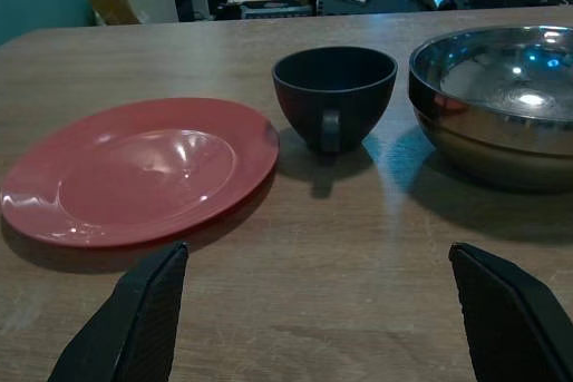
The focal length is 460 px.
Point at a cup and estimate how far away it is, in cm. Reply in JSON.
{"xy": [311, 94], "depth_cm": 30.6}
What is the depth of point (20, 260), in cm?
29.3
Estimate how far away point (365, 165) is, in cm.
34.5
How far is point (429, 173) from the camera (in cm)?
33.1
